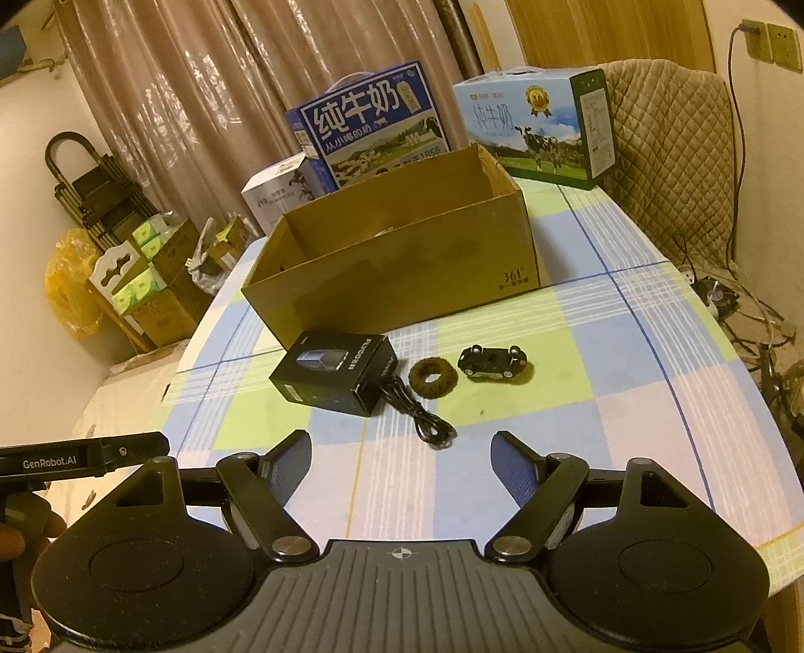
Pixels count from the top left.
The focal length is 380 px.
Operator: Would someone be mistaken to describe the black FLYCO product box near (327,370) as bigger than the cardboard box near (428,239)?
(A) yes
(B) no
Robot: A
Operator: If you moved each item into the custom-cut foam slot meant for the other, which would drop in easily, the black FLYCO product box near (327,370) or the cardboard box near (428,239)?
(A) the cardboard box
(B) the black FLYCO product box
Robot: B
